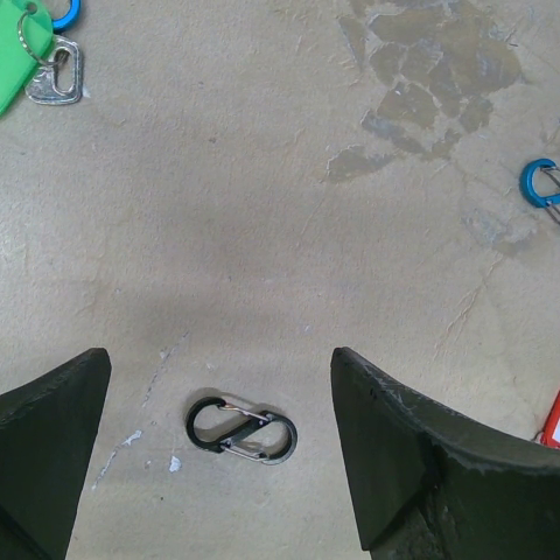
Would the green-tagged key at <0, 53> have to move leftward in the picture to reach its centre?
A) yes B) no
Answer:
B)
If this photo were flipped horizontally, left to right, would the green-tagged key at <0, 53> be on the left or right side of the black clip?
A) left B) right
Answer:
B)
